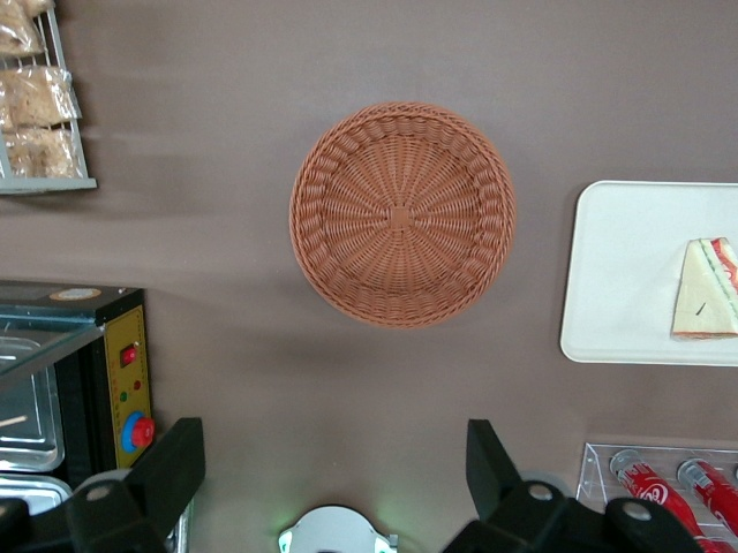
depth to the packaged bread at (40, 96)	58 cm
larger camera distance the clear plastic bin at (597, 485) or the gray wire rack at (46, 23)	The clear plastic bin
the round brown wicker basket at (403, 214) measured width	29 cm
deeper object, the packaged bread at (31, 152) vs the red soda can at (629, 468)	The red soda can
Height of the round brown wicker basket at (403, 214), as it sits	6 cm
